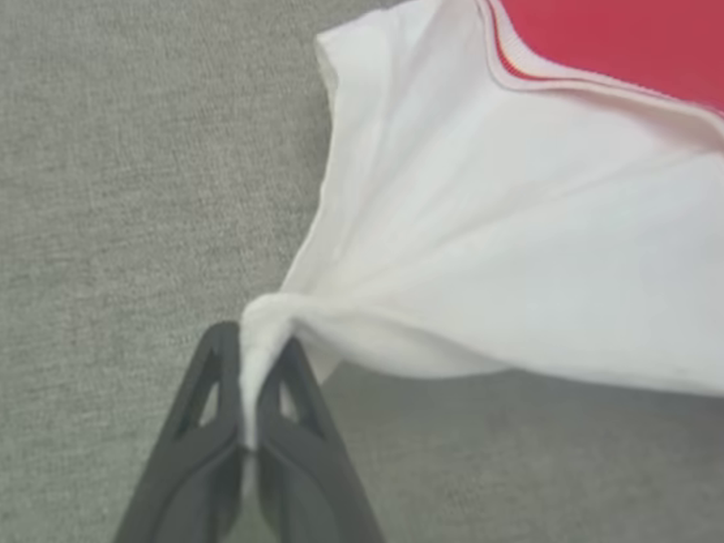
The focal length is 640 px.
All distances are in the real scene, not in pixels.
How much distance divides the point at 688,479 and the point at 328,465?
0.370 ft

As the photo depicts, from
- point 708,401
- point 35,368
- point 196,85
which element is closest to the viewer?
point 35,368

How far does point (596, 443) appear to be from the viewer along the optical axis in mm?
152

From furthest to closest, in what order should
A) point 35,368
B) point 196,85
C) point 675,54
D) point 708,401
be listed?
point 675,54
point 196,85
point 708,401
point 35,368

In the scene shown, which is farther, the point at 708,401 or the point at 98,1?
the point at 98,1

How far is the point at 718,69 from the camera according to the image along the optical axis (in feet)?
0.776

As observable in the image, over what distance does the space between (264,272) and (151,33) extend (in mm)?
97

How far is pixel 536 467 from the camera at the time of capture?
147 millimetres

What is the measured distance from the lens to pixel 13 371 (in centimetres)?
13.5

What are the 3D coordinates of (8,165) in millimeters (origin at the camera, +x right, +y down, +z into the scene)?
(-96, -30, 164)

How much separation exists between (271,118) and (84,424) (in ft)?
0.330

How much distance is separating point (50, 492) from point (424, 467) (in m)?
0.080

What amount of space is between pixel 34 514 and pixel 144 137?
103 mm

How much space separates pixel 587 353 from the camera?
144 mm

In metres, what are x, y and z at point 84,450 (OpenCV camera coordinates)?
(-0.059, 0.038, 0.129)

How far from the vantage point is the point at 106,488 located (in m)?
0.127

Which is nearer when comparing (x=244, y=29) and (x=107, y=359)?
(x=107, y=359)

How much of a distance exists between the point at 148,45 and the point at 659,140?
5.94 inches

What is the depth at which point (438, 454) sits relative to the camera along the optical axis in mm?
144

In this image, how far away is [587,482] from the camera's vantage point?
14.7cm

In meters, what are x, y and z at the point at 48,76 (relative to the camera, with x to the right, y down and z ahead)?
(-0.094, -0.060, 0.184)

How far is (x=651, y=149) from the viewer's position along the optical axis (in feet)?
0.589

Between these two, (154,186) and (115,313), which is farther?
(154,186)
